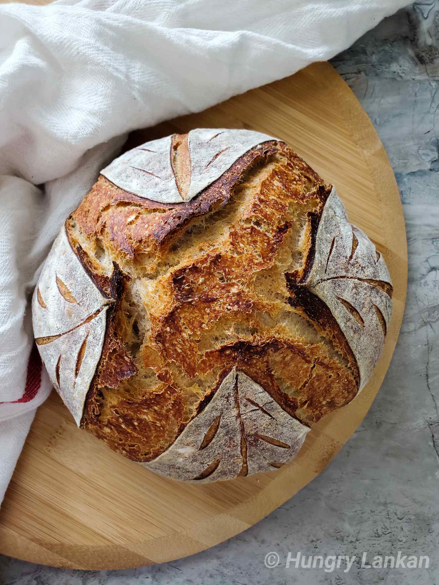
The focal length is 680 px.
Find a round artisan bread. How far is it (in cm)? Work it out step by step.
Pixel: (208, 304)
Opposite edges: (82, 427), (331, 187)
Size in the image = sqrt((331 - 82)^2 + (427 - 187)^2) = 346 px
Actual size: about 20.5 cm
Distance = focal length * actual size / size in the image = 680 * 20.5 / 346 = 40.3 cm
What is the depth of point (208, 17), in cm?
46.5
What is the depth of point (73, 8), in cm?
44.7
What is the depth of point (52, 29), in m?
0.45
